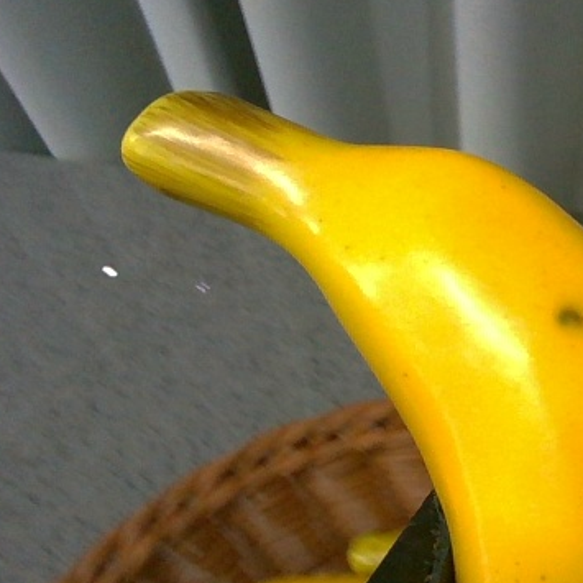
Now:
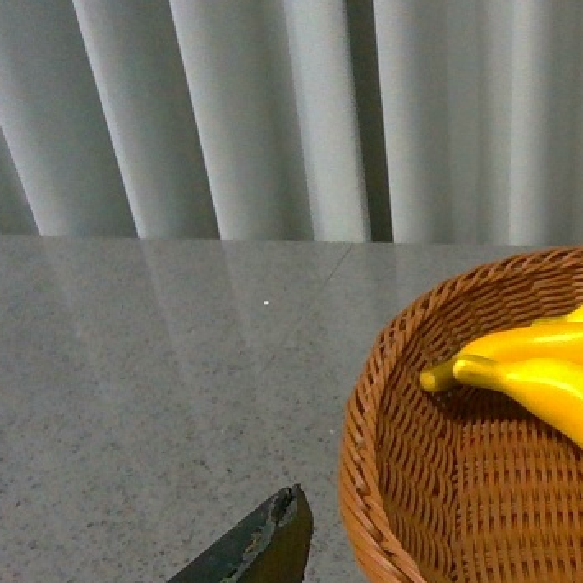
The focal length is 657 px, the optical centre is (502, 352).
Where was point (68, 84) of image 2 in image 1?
out of view
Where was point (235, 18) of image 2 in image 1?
out of view
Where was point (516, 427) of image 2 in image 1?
out of view
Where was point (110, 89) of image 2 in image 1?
out of view
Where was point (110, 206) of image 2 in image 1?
out of view
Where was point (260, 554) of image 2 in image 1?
on the gripper
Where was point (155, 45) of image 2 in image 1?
out of view
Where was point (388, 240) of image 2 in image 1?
hidden
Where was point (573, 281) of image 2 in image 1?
hidden
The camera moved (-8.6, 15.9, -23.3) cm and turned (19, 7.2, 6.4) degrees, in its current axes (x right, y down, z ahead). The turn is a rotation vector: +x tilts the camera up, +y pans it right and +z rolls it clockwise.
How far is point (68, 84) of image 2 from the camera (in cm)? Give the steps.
In image 1: out of view, so can't triangulate
Estimated depth ≈ 61.1 cm
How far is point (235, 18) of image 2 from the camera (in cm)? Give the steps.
In image 1: out of view, so can't triangulate
Estimated depth ≈ 56.6 cm
